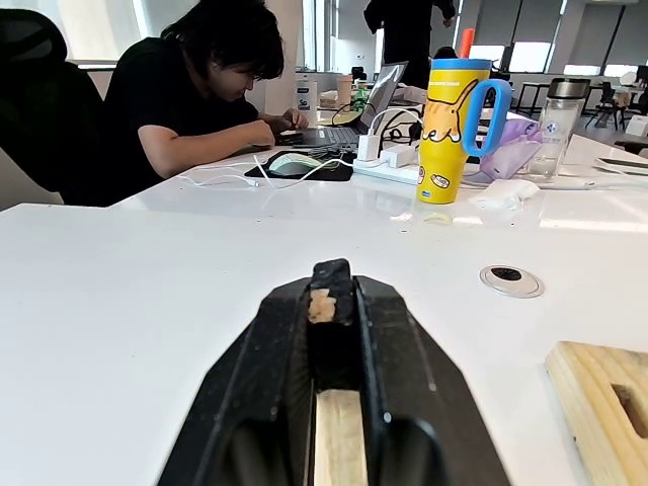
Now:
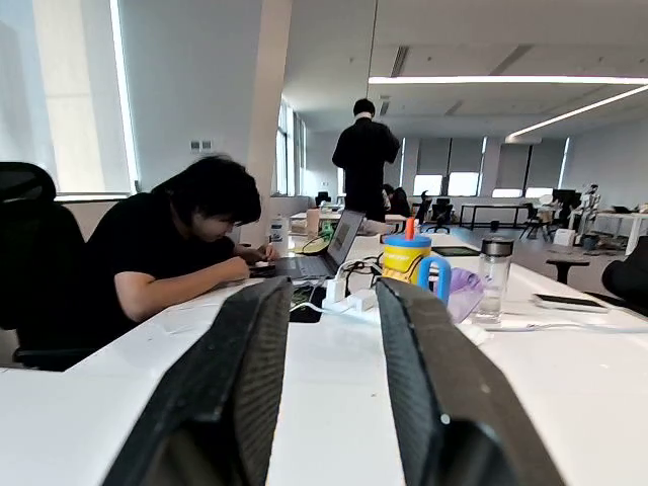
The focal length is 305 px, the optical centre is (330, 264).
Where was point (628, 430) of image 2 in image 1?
out of view
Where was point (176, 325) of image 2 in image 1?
[206, 178]
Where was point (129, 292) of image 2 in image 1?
[154, 147]
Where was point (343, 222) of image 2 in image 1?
[379, 85]
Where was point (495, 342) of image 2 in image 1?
[544, 197]
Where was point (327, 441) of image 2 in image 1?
[354, 258]
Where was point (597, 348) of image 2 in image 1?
out of view
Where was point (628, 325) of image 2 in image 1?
out of view
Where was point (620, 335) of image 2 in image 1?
out of view
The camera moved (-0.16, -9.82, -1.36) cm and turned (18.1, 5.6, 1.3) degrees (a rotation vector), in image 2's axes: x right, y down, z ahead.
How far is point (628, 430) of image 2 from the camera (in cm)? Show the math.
Match in image 1: out of view, so can't triangulate
Depth ≈ 36.6 cm
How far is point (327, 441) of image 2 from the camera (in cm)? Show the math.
Match in image 1: (354, 258)
Lens distortion: small
Without the rotation = (354, 258) rotated by (-18.1, -5.6, -1.3) degrees = (325, 357)
Shift in y = 357 − 441 = -84 px
Pixels from centre = 357 − 264 = 93 px
Depth = (focal length × move down − pixels from centre × move ahead) ÷ shift = (305 × (-9.82) − 93 × (-1.36)) ÷ (-84) = (-2995.1 − (-126.48)) ÷ (-84) = -2868.62 ÷ (-84) = 34.2 cm
